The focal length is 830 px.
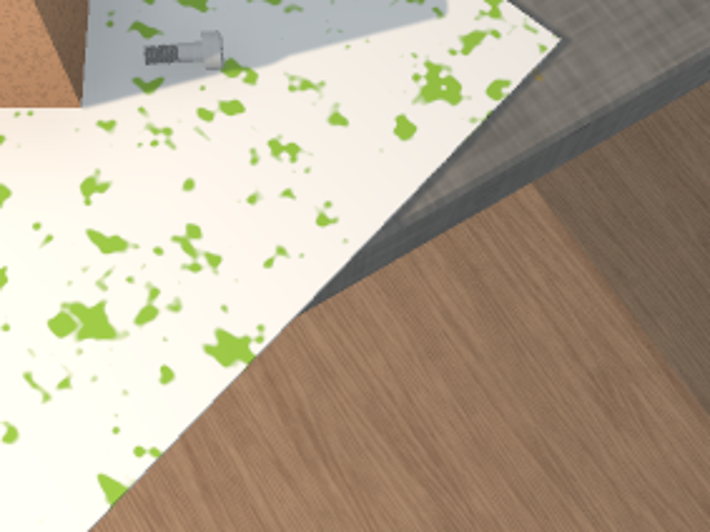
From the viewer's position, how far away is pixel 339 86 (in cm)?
27.5

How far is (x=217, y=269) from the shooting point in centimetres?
24.7

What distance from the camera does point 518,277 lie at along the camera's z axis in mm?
1071

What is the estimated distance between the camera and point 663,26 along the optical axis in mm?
293

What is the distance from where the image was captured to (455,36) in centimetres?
28.5

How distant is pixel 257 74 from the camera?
27.5cm

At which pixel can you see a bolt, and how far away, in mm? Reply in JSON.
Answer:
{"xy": [189, 51], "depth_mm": 267}

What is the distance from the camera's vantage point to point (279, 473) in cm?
95.5
